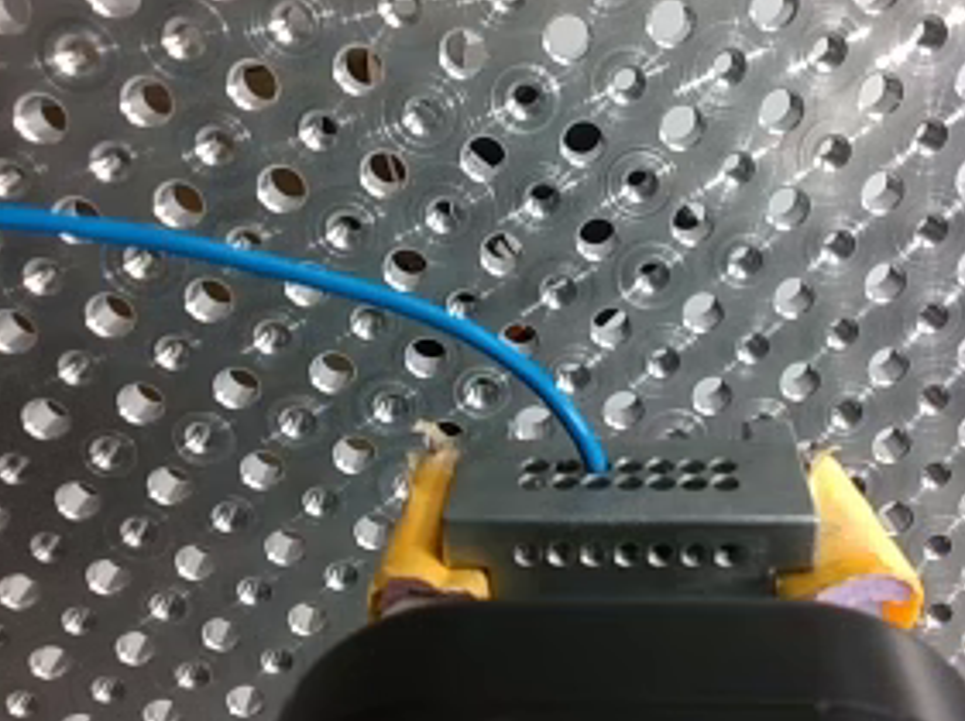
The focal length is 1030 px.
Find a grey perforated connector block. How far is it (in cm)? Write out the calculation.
Location: (685, 523)
Edges: (448, 518), (815, 518)
Size in pixels = 815 - 448 = 367 px
Actual size ≈ 4.2 cm
Depth = focal length · actual size / size in pixels = 1030 · 4.2 / 367 = 11.8 cm
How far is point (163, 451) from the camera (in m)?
0.223
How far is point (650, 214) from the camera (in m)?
0.213
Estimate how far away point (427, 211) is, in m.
0.208
